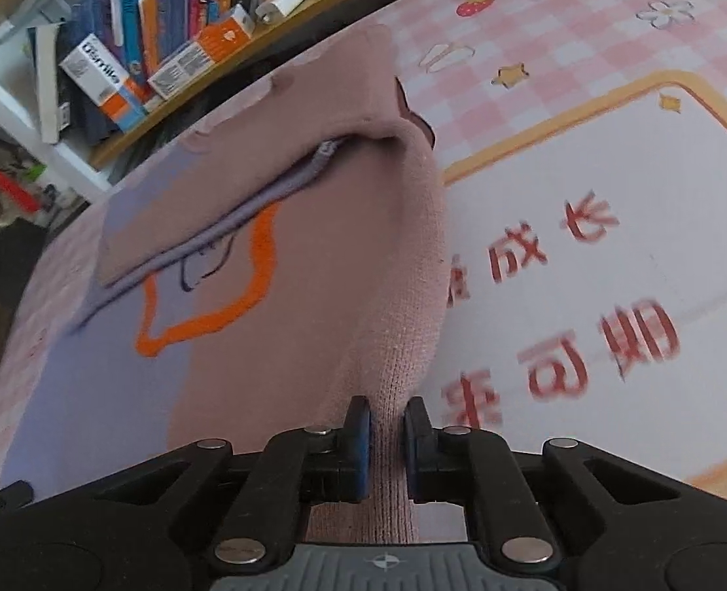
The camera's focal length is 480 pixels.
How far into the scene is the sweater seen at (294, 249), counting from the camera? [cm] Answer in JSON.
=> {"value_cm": 24.6}
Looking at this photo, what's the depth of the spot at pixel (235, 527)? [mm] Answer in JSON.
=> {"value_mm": 62}
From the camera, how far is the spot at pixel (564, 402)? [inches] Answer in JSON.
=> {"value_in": 6.5}
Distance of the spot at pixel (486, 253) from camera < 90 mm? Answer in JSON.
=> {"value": false}
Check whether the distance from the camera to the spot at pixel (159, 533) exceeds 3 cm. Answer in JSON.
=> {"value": true}
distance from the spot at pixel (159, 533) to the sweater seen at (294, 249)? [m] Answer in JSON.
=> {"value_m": 0.197}
